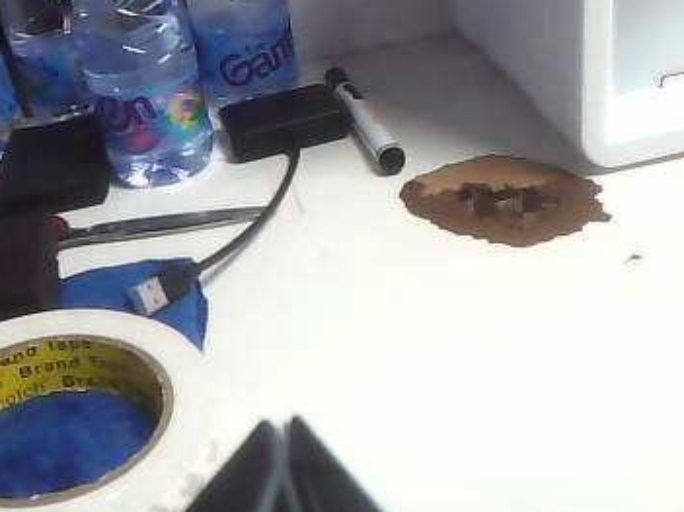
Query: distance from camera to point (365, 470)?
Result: 32.4 centimetres
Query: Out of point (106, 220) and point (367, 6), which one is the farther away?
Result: Point (367, 6)
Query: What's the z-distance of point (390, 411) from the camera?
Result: 34.6 centimetres
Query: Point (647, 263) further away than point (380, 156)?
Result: No
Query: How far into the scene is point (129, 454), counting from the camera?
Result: 30.0 centimetres
